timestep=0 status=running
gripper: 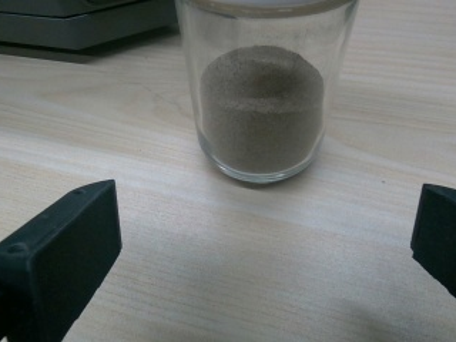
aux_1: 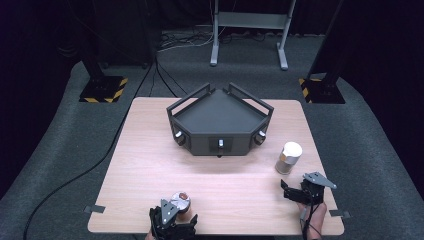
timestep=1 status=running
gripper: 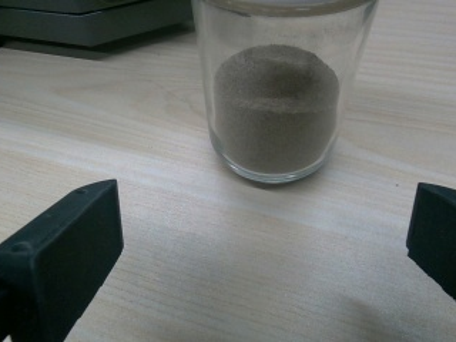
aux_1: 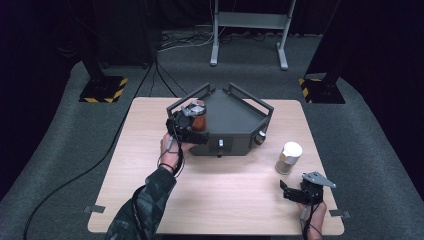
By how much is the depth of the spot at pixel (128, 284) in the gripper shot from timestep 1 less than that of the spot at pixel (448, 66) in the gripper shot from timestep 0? 8.3 cm
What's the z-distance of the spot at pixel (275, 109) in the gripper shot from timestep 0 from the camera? 11.4 cm
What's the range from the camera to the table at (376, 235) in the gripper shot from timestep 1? 12.6 cm
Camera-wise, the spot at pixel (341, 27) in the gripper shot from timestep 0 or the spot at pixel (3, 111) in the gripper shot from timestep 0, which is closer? The spot at pixel (341, 27) in the gripper shot from timestep 0
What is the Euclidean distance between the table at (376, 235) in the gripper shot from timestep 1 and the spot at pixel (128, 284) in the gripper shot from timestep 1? 10.1 cm
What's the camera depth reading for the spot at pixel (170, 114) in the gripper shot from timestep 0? 18.4 cm
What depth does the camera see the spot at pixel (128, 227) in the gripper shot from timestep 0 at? 13.6 cm
